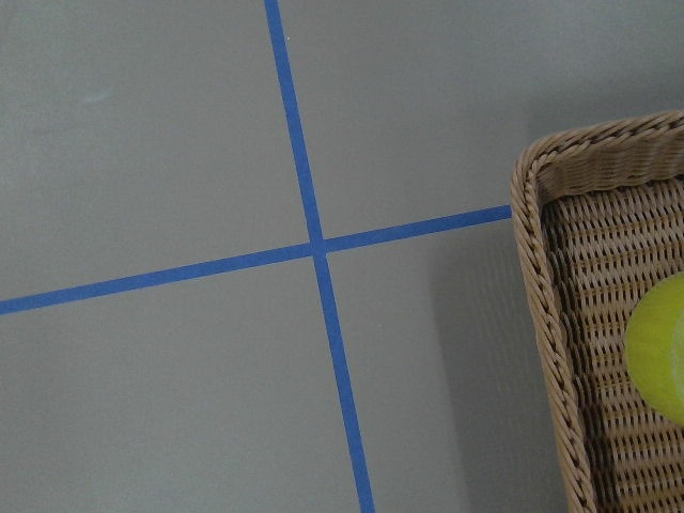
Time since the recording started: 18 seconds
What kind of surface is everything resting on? Everything is on a flat, plain grey surface marked with crossing lines.
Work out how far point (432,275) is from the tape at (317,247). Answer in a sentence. In the real scene, point (432,275) and the tape at (317,247) are separated by 8.8 centimetres, point to point.
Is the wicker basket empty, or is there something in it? The basket is not empty, as there is a round object in it.
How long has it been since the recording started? 18 seconds
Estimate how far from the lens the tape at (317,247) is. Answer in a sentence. In this image, the depth of the tape at (317,247) is roughly 37.4 centimetres.
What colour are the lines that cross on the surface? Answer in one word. Blue
